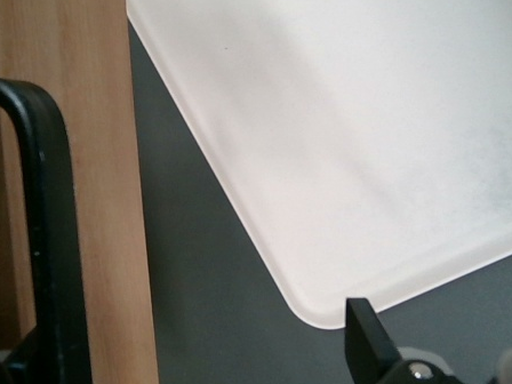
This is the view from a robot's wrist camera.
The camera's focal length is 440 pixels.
Measure the gap from the fingertips to the thick black bar @ x=64, y=366. [cm]
5.7 cm
